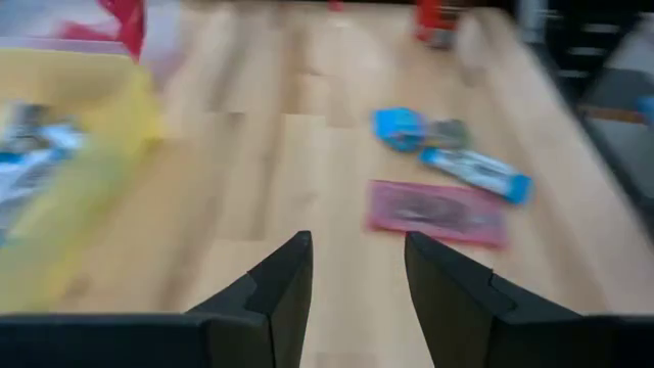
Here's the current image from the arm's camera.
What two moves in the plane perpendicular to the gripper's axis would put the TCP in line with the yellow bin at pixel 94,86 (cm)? Move 24.5 cm to the left and 3.8 cm up.
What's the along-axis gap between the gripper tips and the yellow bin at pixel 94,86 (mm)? 243 mm.
